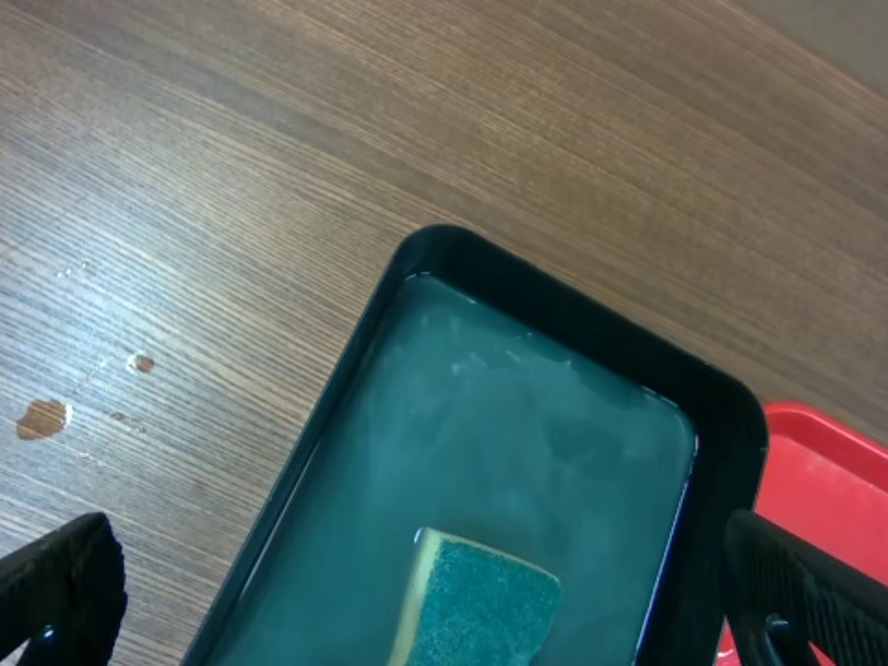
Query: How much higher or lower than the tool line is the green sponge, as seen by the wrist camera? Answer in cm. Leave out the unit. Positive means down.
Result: 12.0
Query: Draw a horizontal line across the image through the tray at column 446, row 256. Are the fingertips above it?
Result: no
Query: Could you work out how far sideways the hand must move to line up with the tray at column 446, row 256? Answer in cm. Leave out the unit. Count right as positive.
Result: 1.2
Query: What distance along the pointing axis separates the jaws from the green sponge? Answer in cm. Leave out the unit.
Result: 9.1
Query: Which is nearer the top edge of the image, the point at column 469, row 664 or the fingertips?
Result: the fingertips
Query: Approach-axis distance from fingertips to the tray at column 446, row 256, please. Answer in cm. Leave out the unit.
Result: 18.7
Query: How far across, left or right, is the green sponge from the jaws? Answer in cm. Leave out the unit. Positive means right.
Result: 2.5
